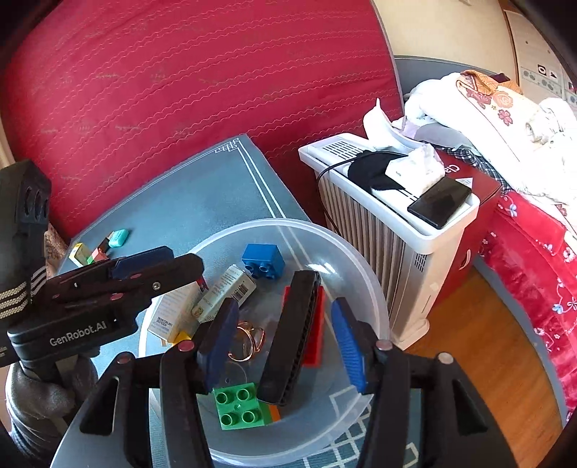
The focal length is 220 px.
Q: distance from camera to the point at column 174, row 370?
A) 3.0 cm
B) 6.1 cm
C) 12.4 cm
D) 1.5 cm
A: B
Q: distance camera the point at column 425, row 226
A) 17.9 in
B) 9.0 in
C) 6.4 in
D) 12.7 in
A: D
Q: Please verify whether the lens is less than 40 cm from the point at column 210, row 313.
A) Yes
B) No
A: A
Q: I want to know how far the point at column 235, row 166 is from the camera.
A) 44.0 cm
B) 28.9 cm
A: A
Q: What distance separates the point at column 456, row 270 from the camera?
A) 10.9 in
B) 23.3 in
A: B
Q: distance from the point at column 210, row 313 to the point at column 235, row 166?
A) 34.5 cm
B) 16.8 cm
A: A
